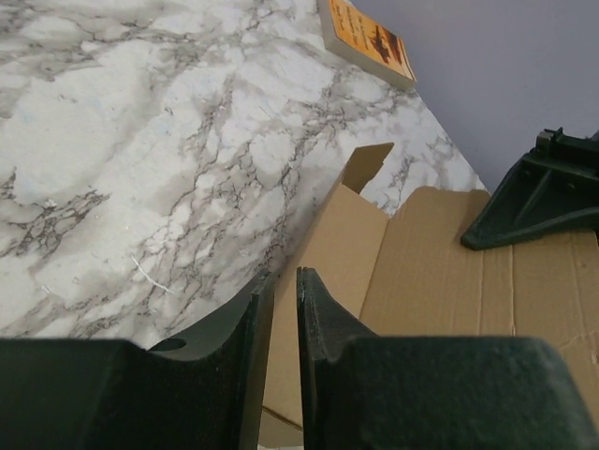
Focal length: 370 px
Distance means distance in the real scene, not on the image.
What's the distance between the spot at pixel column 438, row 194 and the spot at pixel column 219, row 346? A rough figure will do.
0.28 m

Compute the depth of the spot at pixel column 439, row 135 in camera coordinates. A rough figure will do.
0.64 m

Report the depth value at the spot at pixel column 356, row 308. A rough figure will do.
0.24 m

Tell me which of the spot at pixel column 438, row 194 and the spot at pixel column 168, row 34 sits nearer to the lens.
the spot at pixel column 438, row 194

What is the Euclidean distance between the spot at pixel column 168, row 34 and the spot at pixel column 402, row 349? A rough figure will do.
0.41 m

